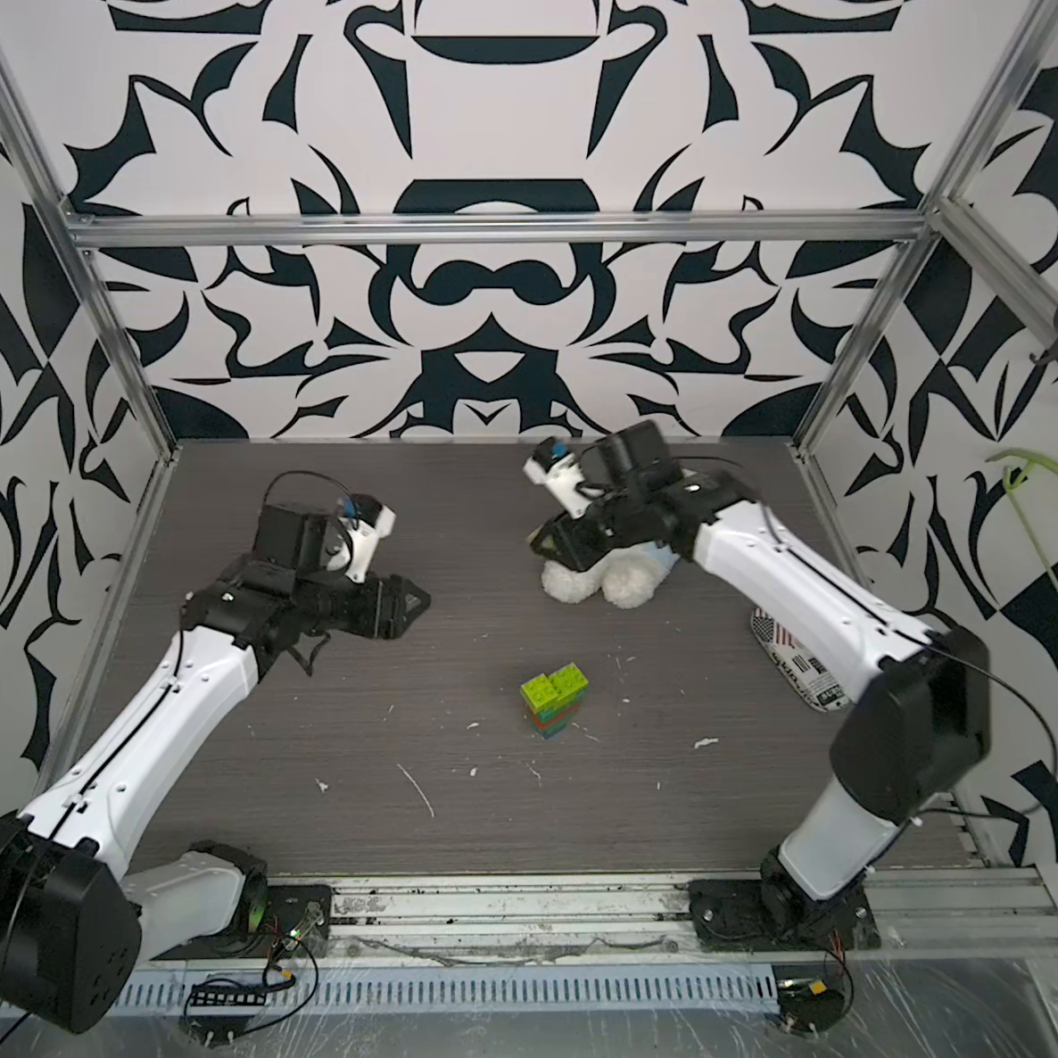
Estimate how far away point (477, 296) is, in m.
1.052
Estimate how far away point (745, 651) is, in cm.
97.2
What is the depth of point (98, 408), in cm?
105.2
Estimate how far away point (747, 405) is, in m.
1.221
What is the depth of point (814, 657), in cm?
52.4
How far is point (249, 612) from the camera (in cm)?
55.9
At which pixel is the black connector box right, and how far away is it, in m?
(806, 1008), 0.728 m
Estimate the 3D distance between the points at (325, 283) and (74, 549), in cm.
54.7
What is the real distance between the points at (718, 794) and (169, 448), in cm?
105.9
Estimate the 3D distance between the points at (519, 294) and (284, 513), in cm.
61.5
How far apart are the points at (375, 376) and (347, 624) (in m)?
0.585
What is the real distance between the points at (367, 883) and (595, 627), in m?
0.459
